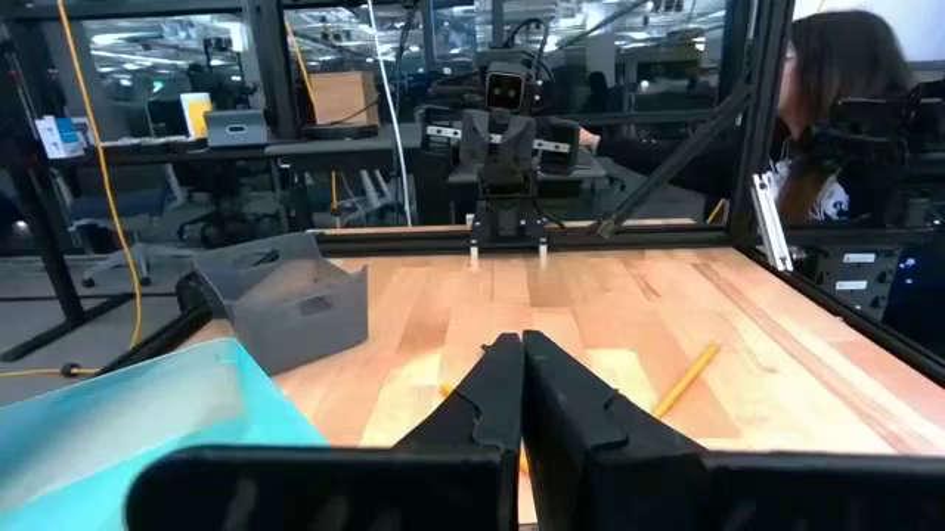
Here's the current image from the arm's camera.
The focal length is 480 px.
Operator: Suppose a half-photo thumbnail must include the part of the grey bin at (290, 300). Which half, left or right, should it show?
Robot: left
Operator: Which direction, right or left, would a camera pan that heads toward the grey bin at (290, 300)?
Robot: left
